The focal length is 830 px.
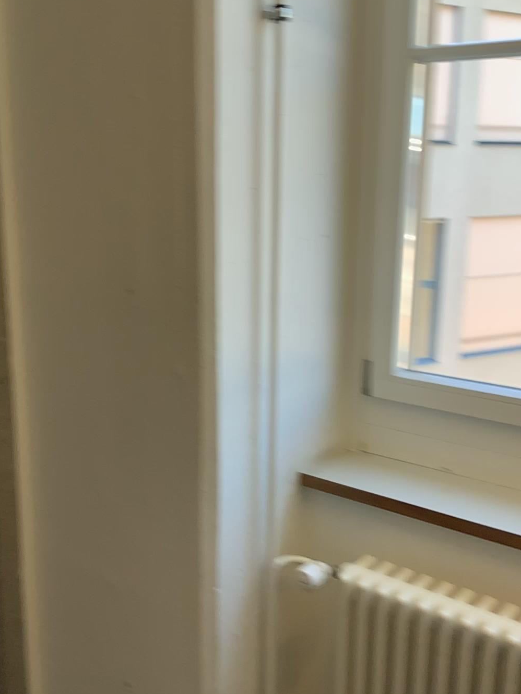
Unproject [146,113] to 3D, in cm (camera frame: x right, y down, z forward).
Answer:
(-22, -45, 160)

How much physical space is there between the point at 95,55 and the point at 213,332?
0.60m

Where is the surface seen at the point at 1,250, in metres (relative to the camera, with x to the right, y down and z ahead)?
(-0.59, -0.22, 1.89)

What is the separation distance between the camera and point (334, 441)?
2146 millimetres

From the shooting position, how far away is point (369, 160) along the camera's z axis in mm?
1974

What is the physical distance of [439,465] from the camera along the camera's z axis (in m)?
1.98

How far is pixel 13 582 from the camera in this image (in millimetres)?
2056

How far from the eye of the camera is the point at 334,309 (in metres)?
2.06

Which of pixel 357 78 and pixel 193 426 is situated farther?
pixel 357 78

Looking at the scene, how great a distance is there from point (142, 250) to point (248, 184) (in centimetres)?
26

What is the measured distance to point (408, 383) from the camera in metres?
2.00

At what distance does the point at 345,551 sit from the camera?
6.36 ft

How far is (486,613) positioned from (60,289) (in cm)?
111

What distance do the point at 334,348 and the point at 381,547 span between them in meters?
0.50

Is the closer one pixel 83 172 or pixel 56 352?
pixel 83 172

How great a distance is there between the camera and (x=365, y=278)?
6.65ft

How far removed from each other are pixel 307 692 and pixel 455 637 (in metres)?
0.49

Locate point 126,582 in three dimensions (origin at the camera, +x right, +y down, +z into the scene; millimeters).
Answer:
(-304, 537, 1883)

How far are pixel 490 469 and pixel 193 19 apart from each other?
115 cm

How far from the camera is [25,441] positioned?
1985 millimetres
